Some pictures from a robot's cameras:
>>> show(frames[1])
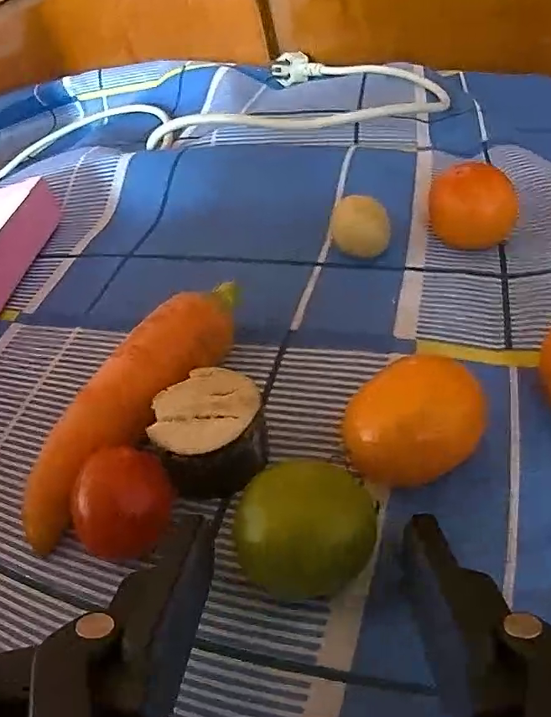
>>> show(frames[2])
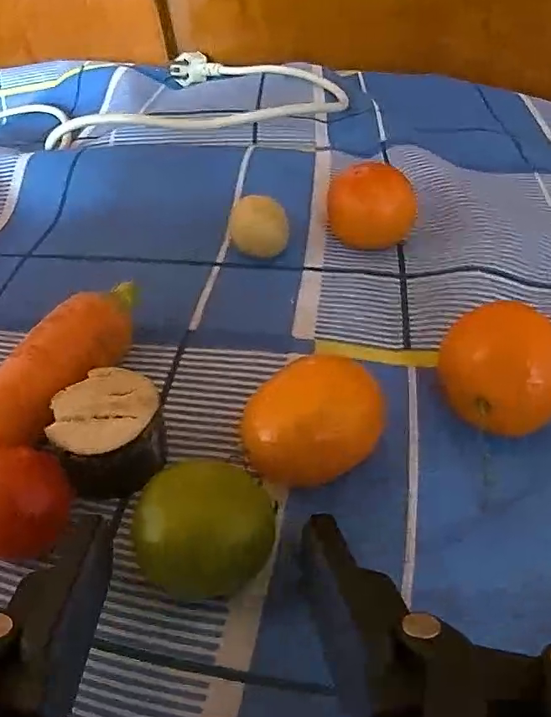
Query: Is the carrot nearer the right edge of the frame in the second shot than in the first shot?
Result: no
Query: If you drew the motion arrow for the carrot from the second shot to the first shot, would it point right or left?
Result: right
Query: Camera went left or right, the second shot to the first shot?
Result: left
